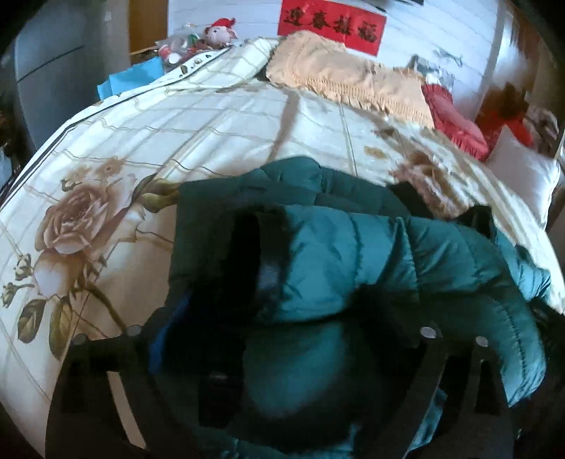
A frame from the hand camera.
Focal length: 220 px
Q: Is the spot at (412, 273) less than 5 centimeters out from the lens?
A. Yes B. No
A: B. No
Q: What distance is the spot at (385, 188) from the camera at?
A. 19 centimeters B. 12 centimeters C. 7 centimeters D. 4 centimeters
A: A. 19 centimeters
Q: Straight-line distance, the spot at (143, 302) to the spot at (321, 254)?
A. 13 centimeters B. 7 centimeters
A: A. 13 centimeters
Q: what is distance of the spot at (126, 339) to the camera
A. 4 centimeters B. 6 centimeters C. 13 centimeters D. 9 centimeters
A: B. 6 centimeters
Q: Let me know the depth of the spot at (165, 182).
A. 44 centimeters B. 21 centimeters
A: B. 21 centimeters
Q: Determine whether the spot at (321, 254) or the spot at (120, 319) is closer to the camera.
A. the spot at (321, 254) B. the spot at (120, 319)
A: A. the spot at (321, 254)
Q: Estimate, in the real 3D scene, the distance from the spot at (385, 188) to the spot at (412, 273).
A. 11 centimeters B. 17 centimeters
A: A. 11 centimeters
